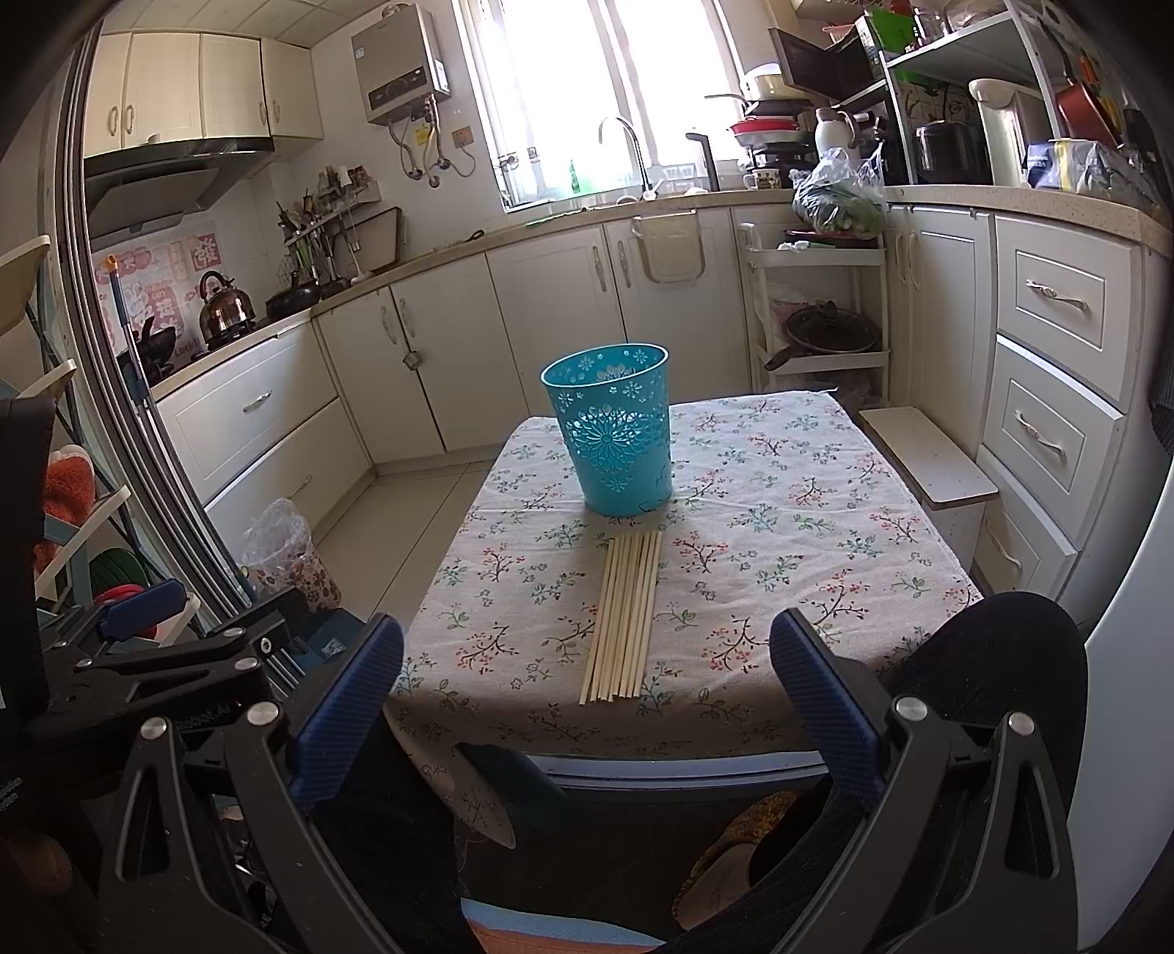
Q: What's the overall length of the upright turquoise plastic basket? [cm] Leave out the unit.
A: 19.7
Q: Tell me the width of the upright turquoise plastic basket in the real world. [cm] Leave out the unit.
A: 11.1
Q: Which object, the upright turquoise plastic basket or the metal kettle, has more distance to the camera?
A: metal kettle
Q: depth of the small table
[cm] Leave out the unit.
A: 39.9
